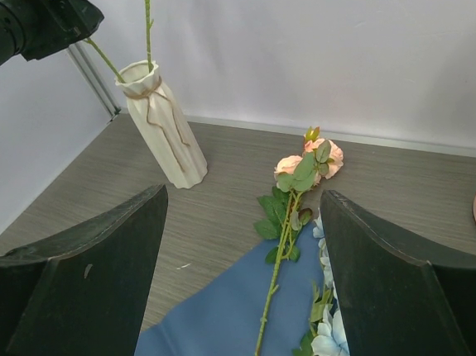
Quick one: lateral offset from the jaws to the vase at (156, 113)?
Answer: 141 mm left.
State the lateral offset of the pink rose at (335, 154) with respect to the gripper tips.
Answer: 147 mm right.
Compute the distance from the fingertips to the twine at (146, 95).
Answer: 385 mm.
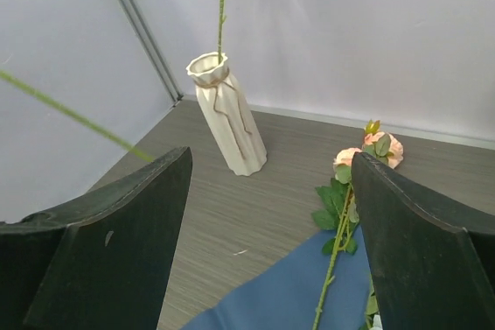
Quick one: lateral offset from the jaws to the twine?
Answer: 95 mm left.
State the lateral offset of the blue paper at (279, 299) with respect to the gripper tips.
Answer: 8 mm right.
